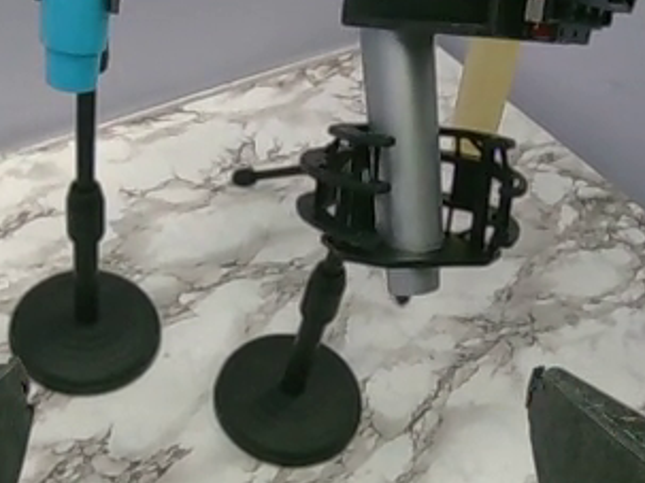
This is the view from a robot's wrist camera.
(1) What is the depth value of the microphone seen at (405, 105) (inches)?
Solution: 14.6
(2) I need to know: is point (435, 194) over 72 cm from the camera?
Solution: no
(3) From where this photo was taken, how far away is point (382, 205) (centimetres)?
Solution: 38.2
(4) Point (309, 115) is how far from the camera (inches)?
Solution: 34.1
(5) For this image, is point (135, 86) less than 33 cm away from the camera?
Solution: no
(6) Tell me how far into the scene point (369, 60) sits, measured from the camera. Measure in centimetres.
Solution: 37.4
